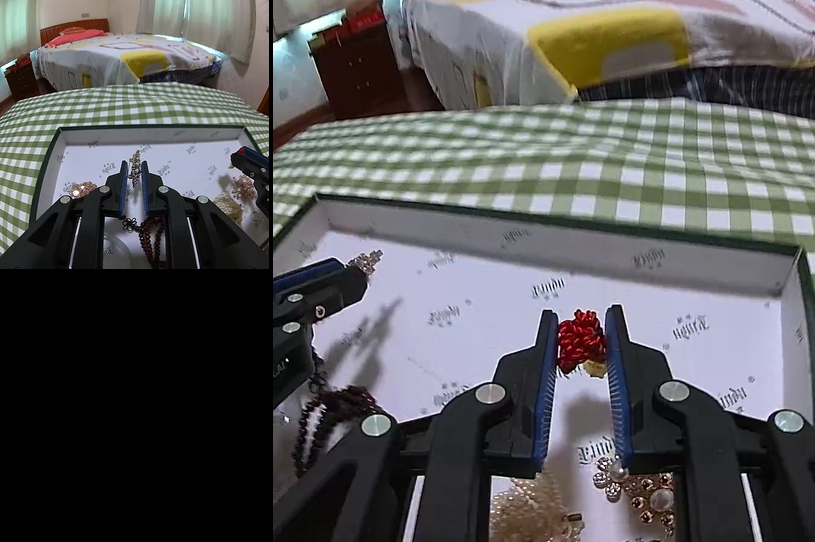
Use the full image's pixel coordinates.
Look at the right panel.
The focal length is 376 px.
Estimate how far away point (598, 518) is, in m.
0.111
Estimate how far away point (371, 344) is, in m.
0.175
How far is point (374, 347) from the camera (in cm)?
17.4
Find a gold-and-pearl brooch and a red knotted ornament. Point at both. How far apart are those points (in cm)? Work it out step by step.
Gold-and-pearl brooch: at (649, 498), depth ≈ 10.8 cm
Red knotted ornament: at (580, 339), depth ≈ 11.6 cm
Difference across the image ≈ 6.6 cm
Depth difference = 11.6 - 10.8 = 0.8 cm
Total distance = sqrt(difference across the image^2 + depth difference^2) = sqrt(6.6^2 + 0.8^2) = 6.6 cm
